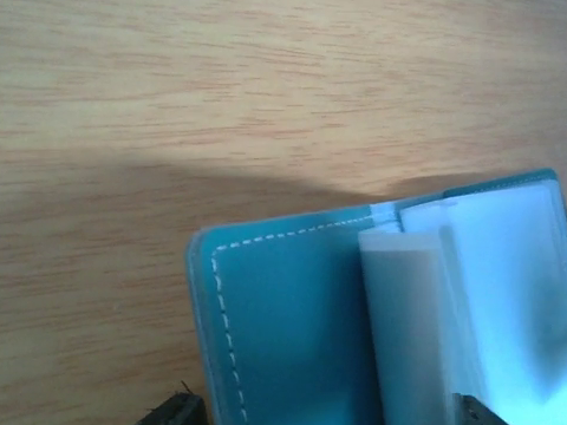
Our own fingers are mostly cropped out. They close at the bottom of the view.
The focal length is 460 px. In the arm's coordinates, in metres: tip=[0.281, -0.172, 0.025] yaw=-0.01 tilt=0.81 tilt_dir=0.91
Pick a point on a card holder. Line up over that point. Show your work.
Card holder: at (279, 299)
Going straight down, the gripper lands at: (324, 421)
Error right in the picture ~ -0.013 m
Error up in the picture ~ 0.024 m
Picture right, in the arm's axes = (cos(yaw), sin(yaw)) = (cos(-0.01), sin(-0.01)) = (1.000, -0.010)
Picture up, in the arm's axes = (-sin(yaw), cos(yaw)) = (0.010, 1.000)
Move = error right * picture right + error up * picture up = -0.013 * (1.000, -0.010) + 0.024 * (0.010, 1.000) = (-0.013, 0.024) m
Goal = tip + move = (0.281, -0.172) + (-0.013, 0.024) = (0.268, -0.148) m
Length of the move = sqrt((-0.013)**2 + 0.024**2) = 0.027 m
Lined up before the move (within 0.02 m)? 0.027 >= 0.02, so no
